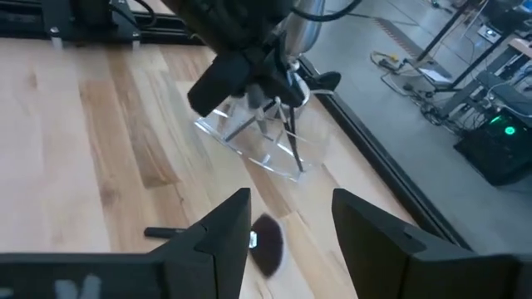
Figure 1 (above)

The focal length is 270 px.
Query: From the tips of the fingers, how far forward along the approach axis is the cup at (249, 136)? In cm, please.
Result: 29.7 centimeters
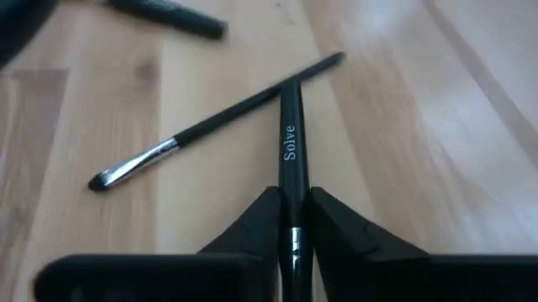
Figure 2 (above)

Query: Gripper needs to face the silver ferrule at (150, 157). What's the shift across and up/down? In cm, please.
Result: left: 6.1 centimeters; up: 1.5 centimeters
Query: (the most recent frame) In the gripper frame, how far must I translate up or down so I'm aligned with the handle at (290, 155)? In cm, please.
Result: up: 1.9 centimeters
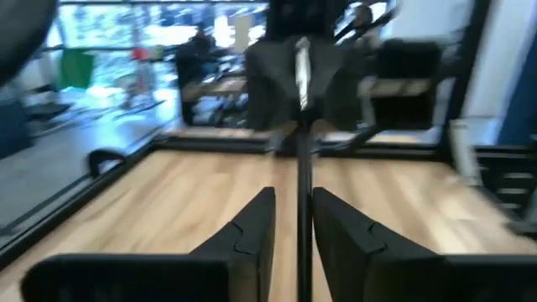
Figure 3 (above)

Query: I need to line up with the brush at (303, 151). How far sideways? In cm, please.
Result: right: 0.4 centimeters
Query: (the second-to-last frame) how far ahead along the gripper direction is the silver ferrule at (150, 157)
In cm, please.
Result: 1.0 centimeters
